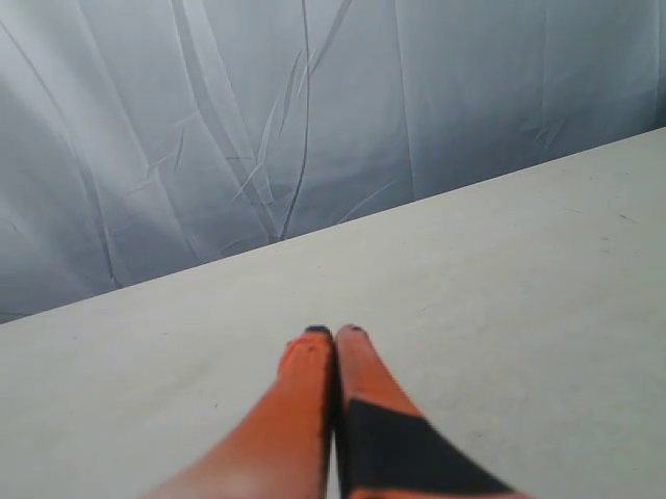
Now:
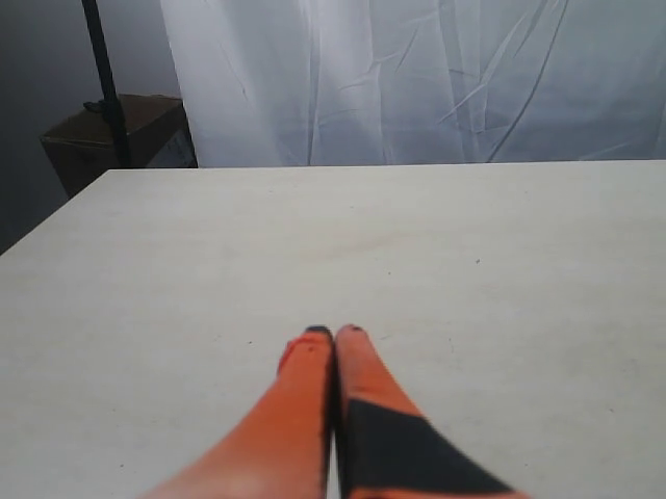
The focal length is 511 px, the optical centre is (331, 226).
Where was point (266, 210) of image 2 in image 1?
[77, 365]
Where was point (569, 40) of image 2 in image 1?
[320, 113]
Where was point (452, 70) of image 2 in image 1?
[228, 157]
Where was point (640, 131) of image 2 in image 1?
[397, 171]
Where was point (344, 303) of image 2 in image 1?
[181, 457]
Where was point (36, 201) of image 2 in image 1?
out of view
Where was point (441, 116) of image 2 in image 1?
[232, 198]
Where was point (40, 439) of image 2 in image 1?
out of view
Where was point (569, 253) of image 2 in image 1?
[363, 326]
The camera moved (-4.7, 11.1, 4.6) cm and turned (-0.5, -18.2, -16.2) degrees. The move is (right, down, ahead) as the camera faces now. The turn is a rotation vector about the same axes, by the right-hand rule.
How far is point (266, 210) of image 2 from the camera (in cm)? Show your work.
Match in image 1: (77, 365)
Lens distortion: small
Without the rotation = (77, 365) rotated by (0.5, 18.2, 16.2) degrees = (231, 299)
Parallax in y = 299 - 210 = 89 px
Pixels from centre = 299 - 226 = 73 px
Depth = (focal length * move down - pixels from centre * move ahead) / parallax = (511 * 11.1 - 73 * 4.6) / 89 = (5672.1 - 335.8) / 89 = 5336.3 / 89 = 60.0 cm
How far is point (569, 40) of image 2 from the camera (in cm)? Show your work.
Match in image 1: (320, 113)
Lens distortion: small
Without the rotation = (320, 113) rotated by (0.5, 18.2, 16.2) degrees = (520, 127)
Parallax in y = 127 - 40 = 87 px
Pixels from centre = 127 - 226 = -99 px
Depth = (focal length * move down - pixels from centre * move ahead) / parallax = (511 * 11.1 - (-99) * 4.6) / 87 = (5672.1 - (-455.4)) / 87 = 6127.5 / 87 = 70.4 cm
